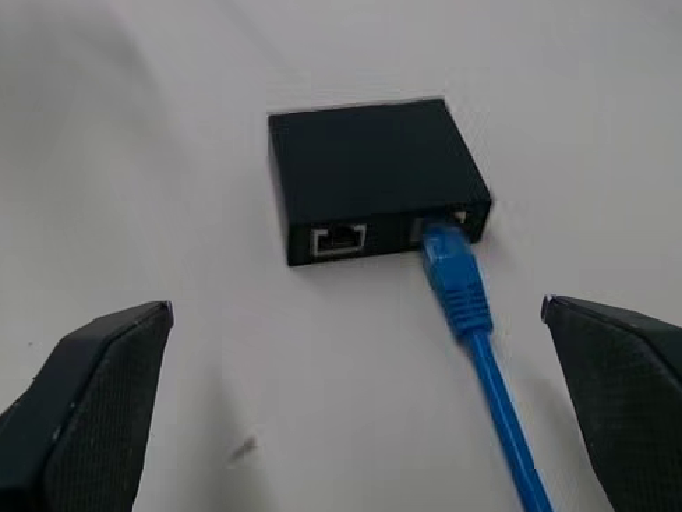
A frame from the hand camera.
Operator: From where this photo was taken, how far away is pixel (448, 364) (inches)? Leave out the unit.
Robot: 5.3
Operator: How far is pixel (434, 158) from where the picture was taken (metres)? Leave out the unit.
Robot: 0.155
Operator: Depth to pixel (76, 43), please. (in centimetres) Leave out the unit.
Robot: 21.6
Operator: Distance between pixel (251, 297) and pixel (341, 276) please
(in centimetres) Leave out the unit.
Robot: 2.5
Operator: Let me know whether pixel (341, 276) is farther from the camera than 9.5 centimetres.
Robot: yes
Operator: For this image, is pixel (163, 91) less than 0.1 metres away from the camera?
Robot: no
